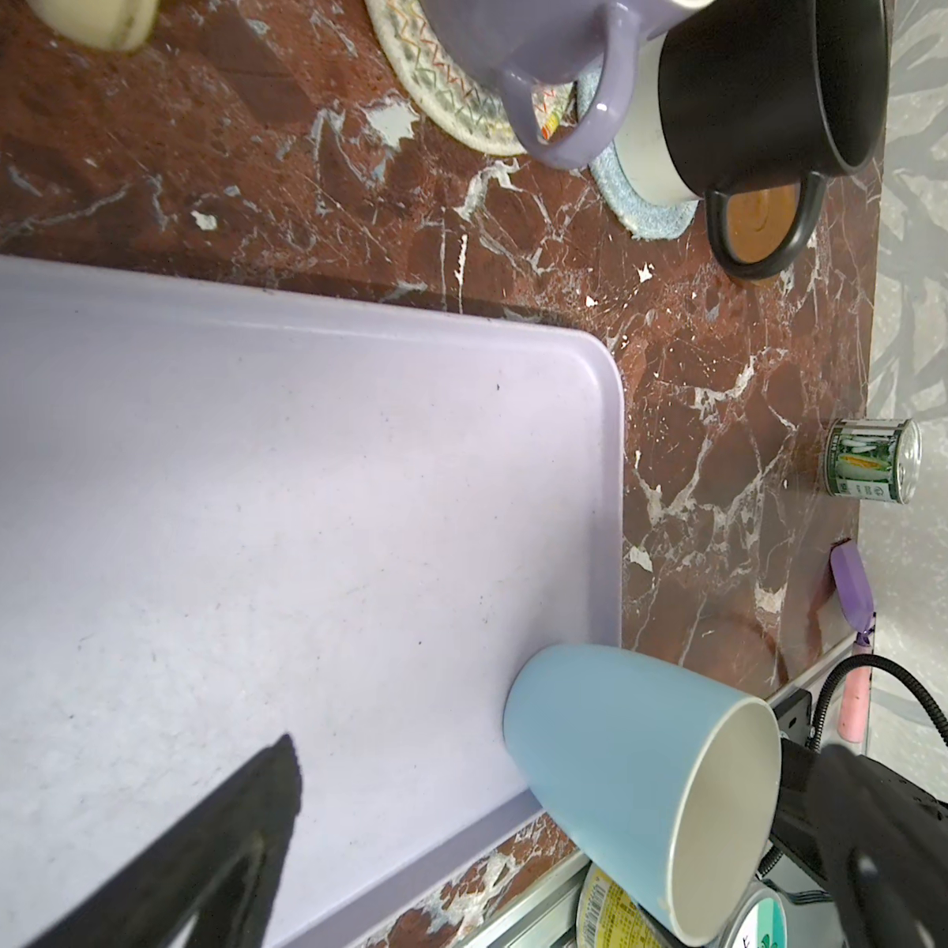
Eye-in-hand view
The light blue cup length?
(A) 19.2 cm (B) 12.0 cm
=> B
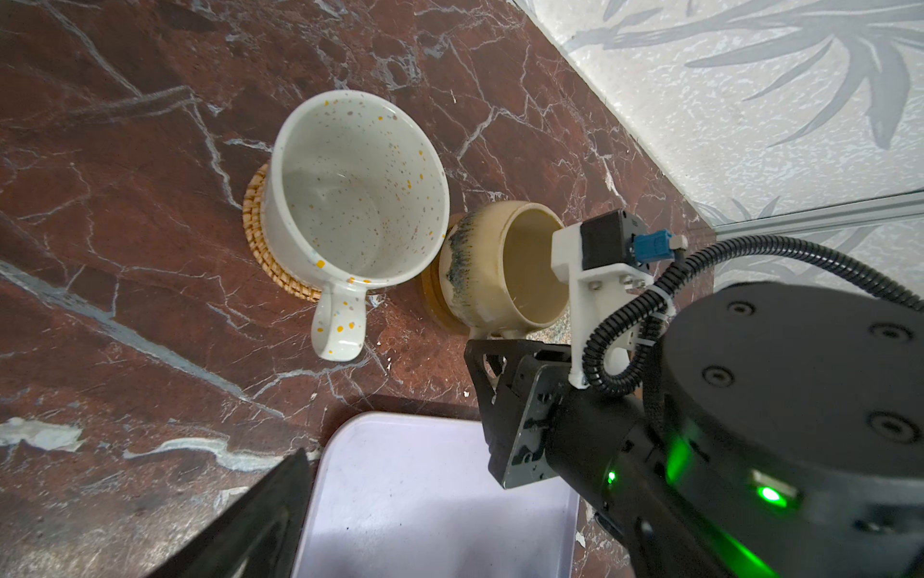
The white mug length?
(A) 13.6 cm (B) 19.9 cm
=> A
